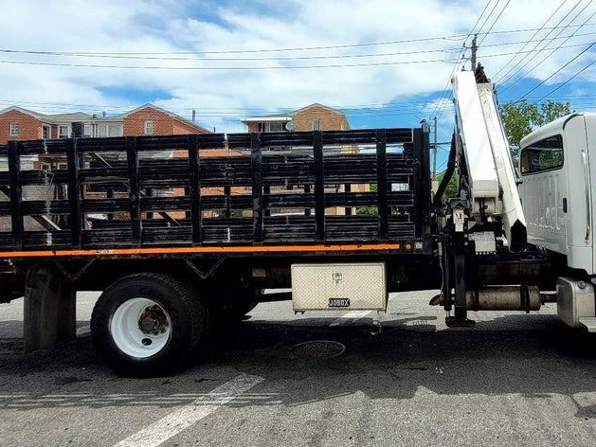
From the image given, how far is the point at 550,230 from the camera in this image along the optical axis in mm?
5074

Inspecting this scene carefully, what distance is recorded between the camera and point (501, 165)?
4703 millimetres

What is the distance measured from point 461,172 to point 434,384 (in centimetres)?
214

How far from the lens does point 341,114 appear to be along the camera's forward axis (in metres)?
47.0

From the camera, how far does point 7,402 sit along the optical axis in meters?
4.79

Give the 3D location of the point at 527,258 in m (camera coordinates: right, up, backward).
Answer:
(2.31, -0.35, -5.10)

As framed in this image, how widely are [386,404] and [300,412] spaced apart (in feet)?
2.15

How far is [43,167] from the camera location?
559 cm

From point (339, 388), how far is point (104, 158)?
339cm

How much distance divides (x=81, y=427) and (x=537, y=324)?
5.08m

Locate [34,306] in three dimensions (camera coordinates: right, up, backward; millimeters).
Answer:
(-2517, -805, -5592)

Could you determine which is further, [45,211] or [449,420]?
[45,211]

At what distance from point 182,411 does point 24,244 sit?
2319 millimetres

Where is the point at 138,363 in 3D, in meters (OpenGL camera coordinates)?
(-1.44, -1.29, -5.16)

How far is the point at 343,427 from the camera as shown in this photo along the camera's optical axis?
3713mm

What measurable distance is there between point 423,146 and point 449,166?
140 centimetres

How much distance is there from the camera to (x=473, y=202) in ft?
15.5

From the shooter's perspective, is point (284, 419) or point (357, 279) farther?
point (357, 279)

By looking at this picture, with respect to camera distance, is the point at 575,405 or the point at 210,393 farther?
the point at 210,393

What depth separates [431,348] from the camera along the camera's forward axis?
559cm

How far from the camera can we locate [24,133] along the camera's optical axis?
166ft
